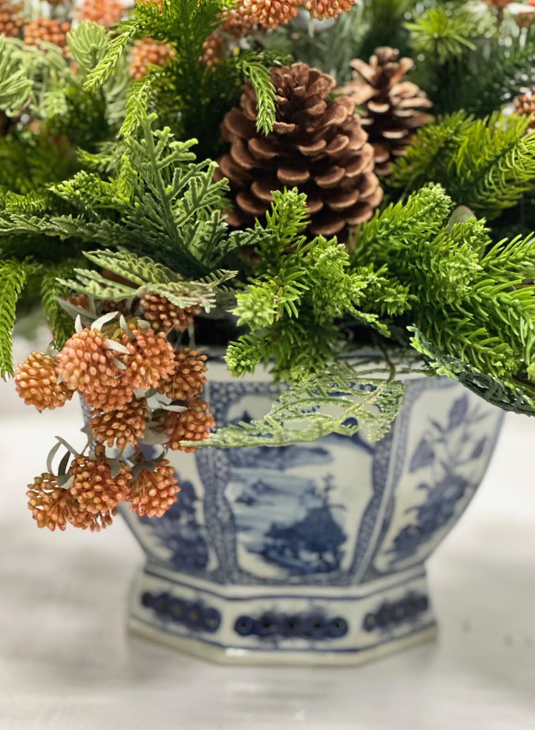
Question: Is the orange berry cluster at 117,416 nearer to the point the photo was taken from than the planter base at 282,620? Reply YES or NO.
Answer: YES

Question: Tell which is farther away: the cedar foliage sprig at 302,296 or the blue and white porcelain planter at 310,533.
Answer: The blue and white porcelain planter is further.

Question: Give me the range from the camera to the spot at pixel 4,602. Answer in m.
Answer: Around 0.778 m.

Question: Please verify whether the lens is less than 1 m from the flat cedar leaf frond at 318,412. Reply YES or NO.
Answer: YES

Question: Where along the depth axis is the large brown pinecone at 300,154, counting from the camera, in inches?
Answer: I'd estimate 23.2 in.

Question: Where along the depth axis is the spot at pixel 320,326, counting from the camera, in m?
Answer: Around 0.582 m.

